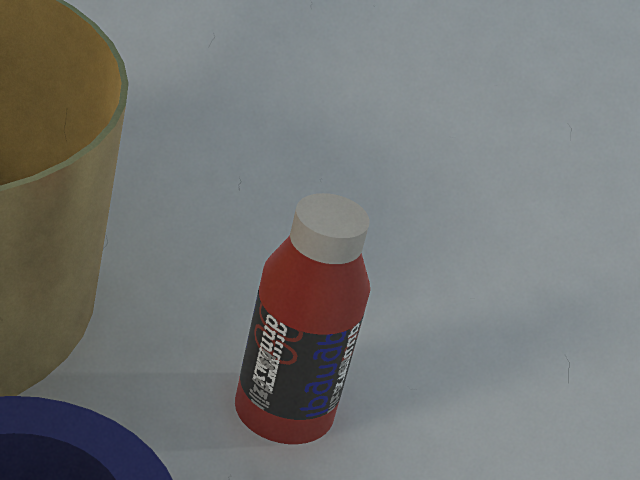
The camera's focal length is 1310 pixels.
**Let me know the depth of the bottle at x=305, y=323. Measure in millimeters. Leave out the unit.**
528

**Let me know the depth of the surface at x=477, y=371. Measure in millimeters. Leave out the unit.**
632

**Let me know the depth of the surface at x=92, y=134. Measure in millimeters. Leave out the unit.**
610

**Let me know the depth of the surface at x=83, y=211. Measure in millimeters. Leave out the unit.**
531

